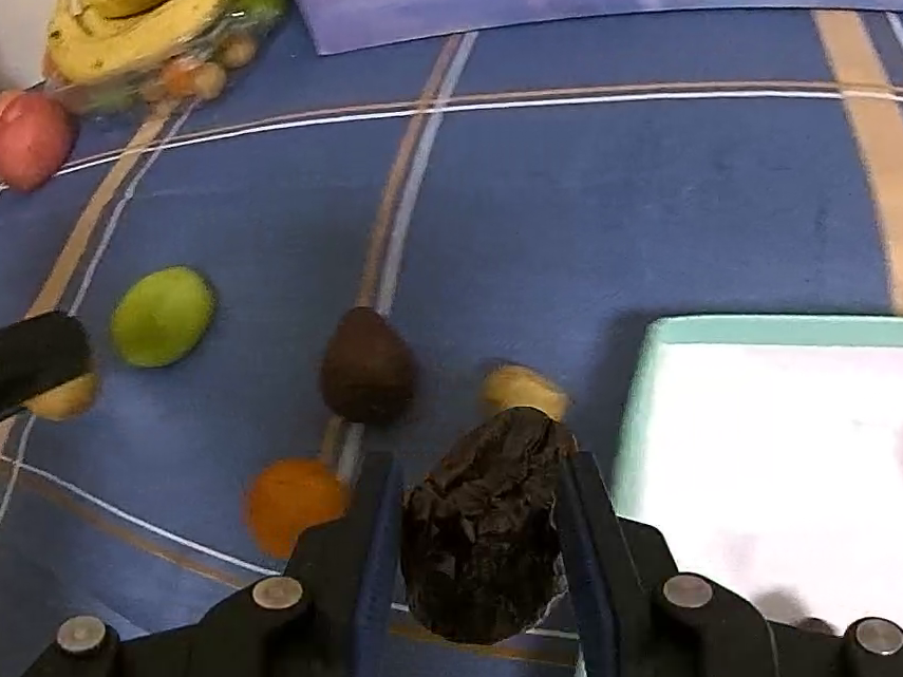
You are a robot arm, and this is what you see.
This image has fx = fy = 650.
Query: In standard pixel coordinates, does the green fruit located at (x=161, y=319) have a larger x-coordinate than the dark fruit located at (x=367, y=377)?
Result: No
Query: Wiping the photo from its right edge toward its left edge, which gets reached sooner, the green fruit located at (x=161, y=319) or the dark fruit located at (x=367, y=377)?
Result: The dark fruit
